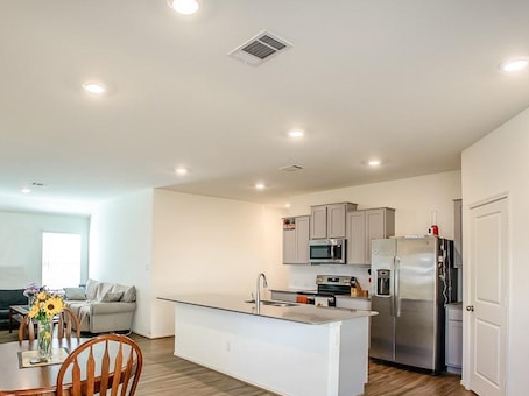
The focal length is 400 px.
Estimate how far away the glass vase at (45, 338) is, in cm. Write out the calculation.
Edges: (44, 319), (44, 362)
True span: about 28.6 cm
Span in the image = 362 - 319 = 43 px
Depth = focal length * true span / span in the image = 400 * 28.6 / 43 = 266.0 cm
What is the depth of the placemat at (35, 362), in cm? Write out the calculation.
Edges: (18, 358), (68, 355)
True span: about 32.9 cm
Span in the image = sqrt((68 - 18)^2 + (358 - 355)^2) = 50 px
Depth = focal length * true span / span in the image = 400 * 32.9 / 50 = 263.2 cm
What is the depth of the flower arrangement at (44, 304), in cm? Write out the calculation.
Edges: (28, 303), (65, 303)
True span: about 24.6 cm
Span in the image = 65 - 28 = 37 px
Depth = focal length * true span / span in the image = 400 * 24.6 / 37 = 265.9 cm
